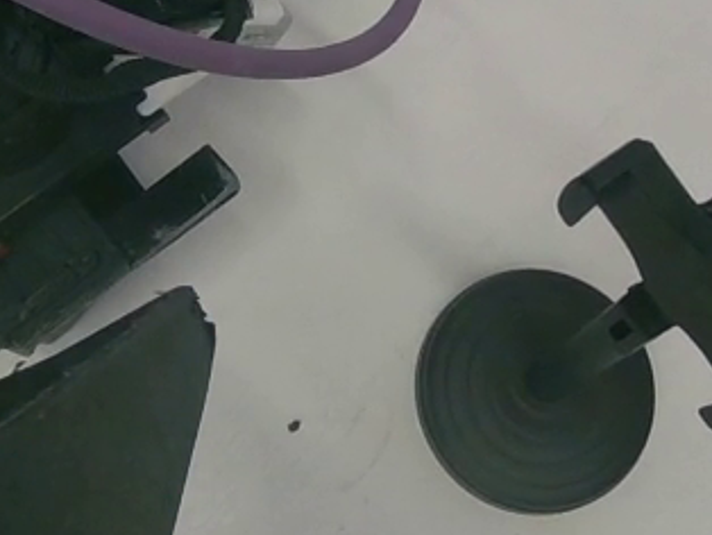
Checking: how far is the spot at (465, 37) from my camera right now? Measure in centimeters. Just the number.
46.9

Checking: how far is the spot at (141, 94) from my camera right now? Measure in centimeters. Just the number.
32.8

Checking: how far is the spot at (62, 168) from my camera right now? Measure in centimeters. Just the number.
32.1

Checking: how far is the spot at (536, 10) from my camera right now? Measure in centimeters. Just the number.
47.8

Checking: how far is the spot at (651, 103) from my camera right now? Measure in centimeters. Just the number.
46.6

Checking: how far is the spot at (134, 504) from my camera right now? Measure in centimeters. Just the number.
12.3

